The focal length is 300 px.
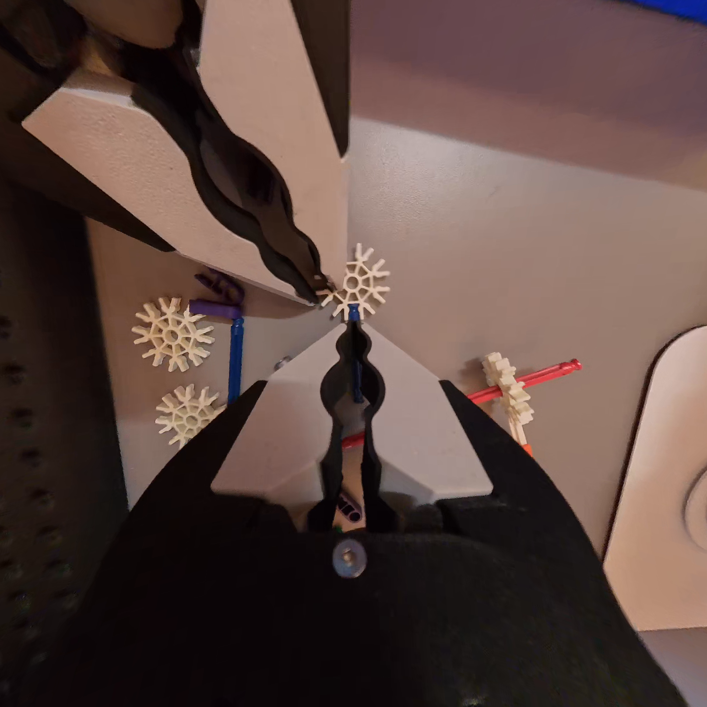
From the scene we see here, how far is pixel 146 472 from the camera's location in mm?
171

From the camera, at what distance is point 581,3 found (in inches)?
5.14

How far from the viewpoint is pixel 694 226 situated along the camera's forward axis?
0.16 metres

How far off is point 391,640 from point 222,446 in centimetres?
5.2

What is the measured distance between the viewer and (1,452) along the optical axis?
14.2 cm

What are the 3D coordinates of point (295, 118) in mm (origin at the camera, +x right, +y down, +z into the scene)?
(-15, -61, 78)

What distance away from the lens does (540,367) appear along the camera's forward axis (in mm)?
171

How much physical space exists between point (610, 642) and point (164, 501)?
0.08 metres

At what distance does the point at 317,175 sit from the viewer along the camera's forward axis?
0.297ft

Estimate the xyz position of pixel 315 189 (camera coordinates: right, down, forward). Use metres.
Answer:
(-0.012, -0.052, 0.094)

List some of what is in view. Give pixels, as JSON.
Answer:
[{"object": "short blue rod", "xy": [357, 379]}]

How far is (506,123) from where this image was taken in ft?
0.46

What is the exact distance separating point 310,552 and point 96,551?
193 millimetres

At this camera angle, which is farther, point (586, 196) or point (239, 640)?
point (586, 196)

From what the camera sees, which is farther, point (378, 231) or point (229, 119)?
point (378, 231)

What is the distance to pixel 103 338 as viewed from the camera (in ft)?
0.50

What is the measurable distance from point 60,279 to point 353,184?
0.462 feet

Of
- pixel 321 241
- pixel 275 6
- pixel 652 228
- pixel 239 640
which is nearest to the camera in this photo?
pixel 239 640
